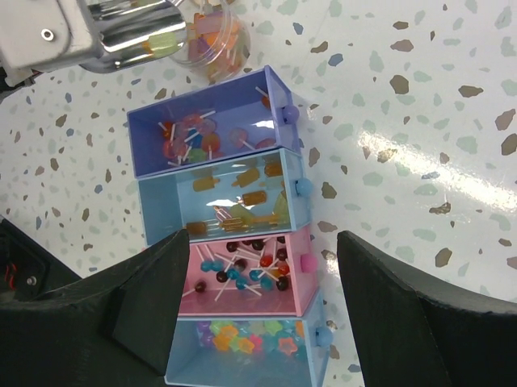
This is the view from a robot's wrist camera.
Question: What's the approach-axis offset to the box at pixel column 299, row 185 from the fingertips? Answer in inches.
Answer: 4.9in forward.

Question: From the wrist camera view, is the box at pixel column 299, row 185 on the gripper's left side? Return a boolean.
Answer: False

